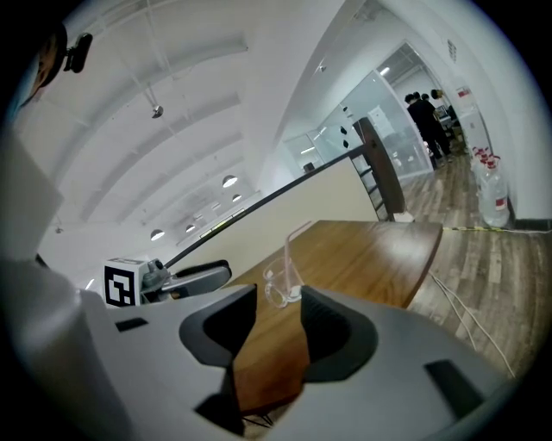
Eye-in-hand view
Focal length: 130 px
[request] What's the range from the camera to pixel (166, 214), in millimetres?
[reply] 4073
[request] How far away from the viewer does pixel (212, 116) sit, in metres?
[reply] 2.438
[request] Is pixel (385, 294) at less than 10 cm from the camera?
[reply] Nope.
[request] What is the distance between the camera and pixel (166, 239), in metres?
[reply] 5.056
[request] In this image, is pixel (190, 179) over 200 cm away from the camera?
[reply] Yep.
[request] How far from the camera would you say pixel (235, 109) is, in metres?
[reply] 2.625
